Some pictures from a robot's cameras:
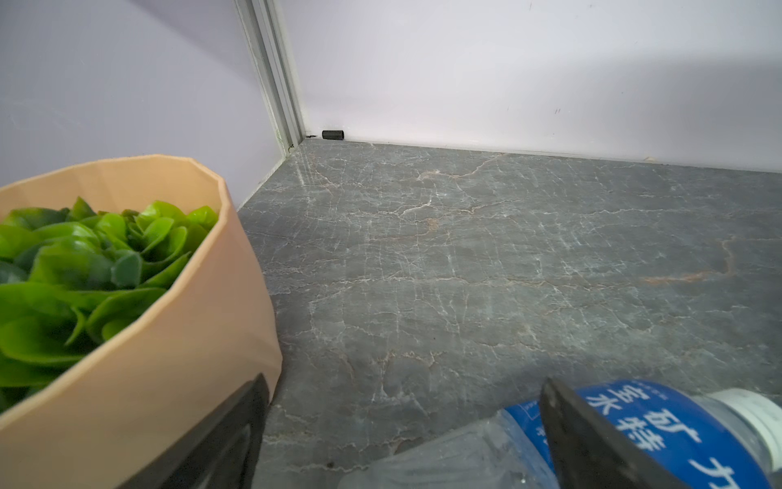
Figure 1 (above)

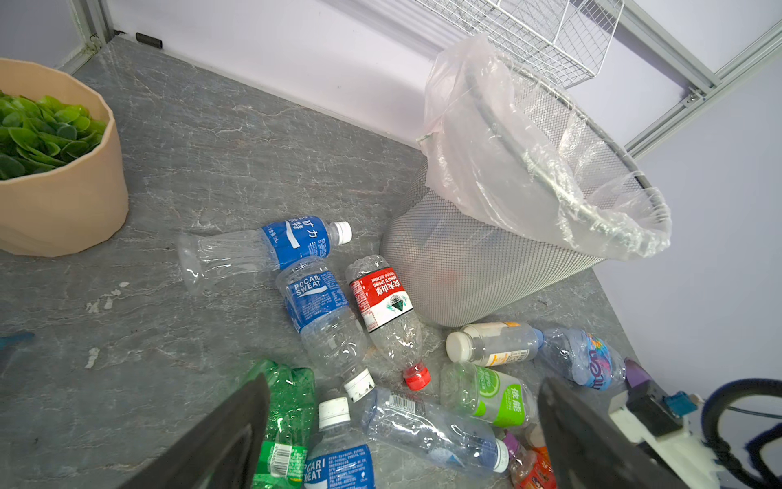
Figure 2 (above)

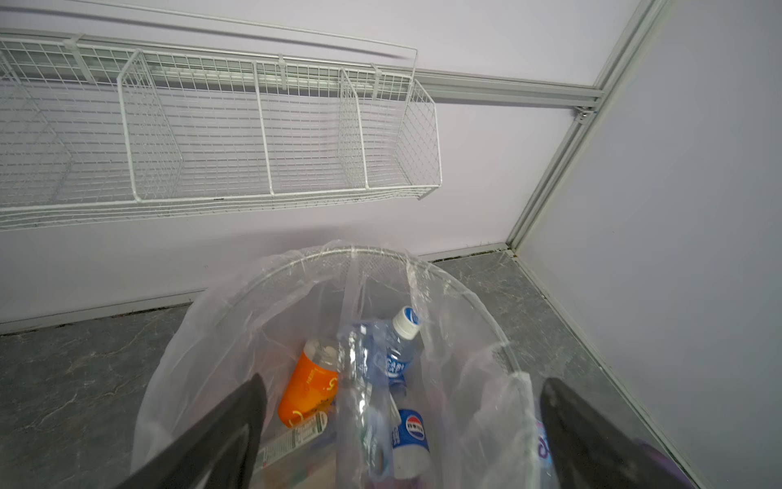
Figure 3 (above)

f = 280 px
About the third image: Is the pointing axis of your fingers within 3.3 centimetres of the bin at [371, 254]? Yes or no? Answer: No.
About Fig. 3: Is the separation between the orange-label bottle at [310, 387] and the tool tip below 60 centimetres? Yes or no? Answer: Yes.
